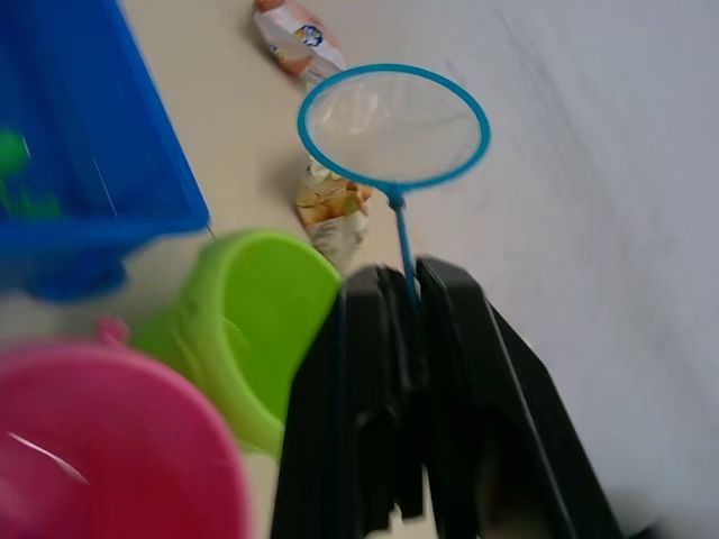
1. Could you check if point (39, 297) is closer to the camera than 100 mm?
no
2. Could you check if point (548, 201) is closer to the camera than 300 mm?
no
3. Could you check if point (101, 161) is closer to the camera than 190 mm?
no
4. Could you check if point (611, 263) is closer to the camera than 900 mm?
yes
